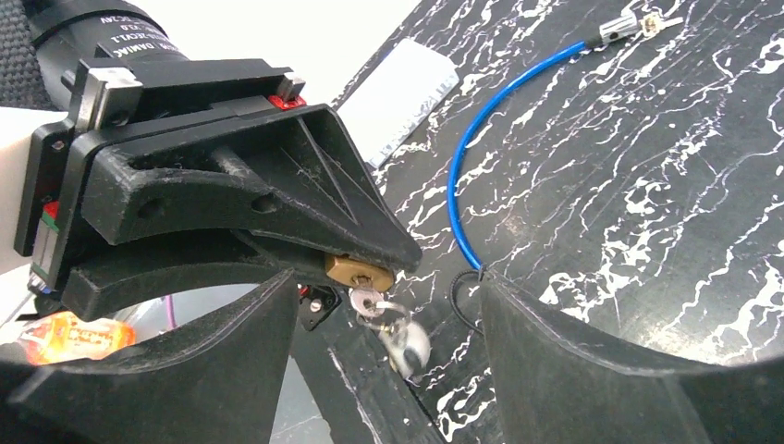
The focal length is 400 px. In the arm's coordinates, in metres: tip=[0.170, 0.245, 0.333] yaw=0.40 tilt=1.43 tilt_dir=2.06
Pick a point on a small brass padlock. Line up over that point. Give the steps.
Small brass padlock: at (358, 271)
Going straight down, the gripper lands at: (562, 388)
Gap right in the image ≈ -0.018 m
Gap up in the image ≈ 0.009 m
Image right, in the arm's axes = (cos(yaw), sin(yaw)) = (cos(0.40), sin(0.40)) = (0.921, 0.389)
Image up, in the arm's axes = (-sin(yaw), cos(yaw)) = (-0.389, 0.921)
Move = gap right · image right + gap up · image up = -0.018 · (0.921, 0.389) + 0.009 · (-0.389, 0.921) = (-0.020, 0.001) m
Target = tip + move = (0.170, 0.245) + (-0.020, 0.001) = (0.150, 0.246) m
Distance to move = √((-0.020)² + 0.001²) = 0.02002 m
Lined up to begin with (within 0.02 m)? 0.02002 ≥ 0.02, so no
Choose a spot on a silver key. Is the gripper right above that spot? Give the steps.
Silver key: at (368, 302)
Going straight down, the gripper lands at: (562, 388)
Gap right in the image ≈ -0.028 m
Gap up in the image ≈ 0.004 m
Image right, in the arm's axes = (cos(yaw), sin(yaw)) = (cos(0.40), sin(0.40)) = (0.921, 0.389)
Image up, in the arm's axes = (-sin(yaw), cos(yaw)) = (-0.389, 0.921)
Move = gap right · image right + gap up · image up = -0.028 · (0.921, 0.389) + 0.004 · (-0.389, 0.921) = (-0.027, -0.007) m
Target = tip + move = (0.170, 0.245) + (-0.027, -0.007) = (0.143, 0.238) m
Distance to move = √((-0.027)² + (-0.007)²) = 0.028 m
Lined up (within 0.02 m)? 0.028 ≥ 0.02, so no
